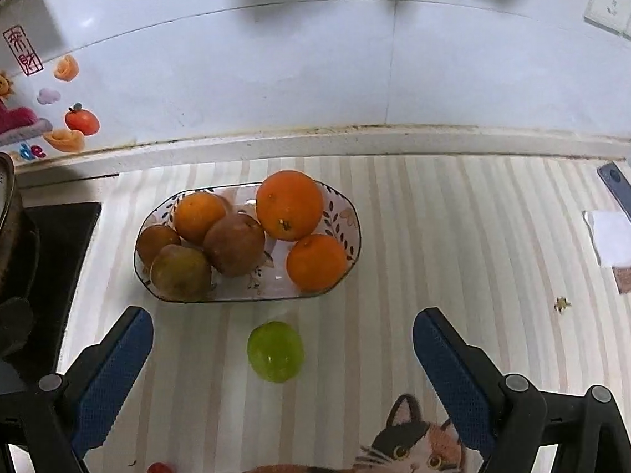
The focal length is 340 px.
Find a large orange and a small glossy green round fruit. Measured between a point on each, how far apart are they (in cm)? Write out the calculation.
Large orange: at (288, 197), depth ~ 36.3 cm
Small glossy green round fruit: at (276, 355), depth ~ 30.4 cm
Gap across the image ~ 15.1 cm
Depth gap = 36.3 - 30.4 = 5.9 cm
Total distance = sqrt(gap across the image**2 + depth gap**2) = sqrt(15.1**2 + 5.9**2) = 16.2 cm
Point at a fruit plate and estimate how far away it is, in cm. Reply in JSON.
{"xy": [266, 283], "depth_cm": 38.6}
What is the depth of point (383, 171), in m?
0.466
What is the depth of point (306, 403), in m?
0.315
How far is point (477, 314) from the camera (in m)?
0.338
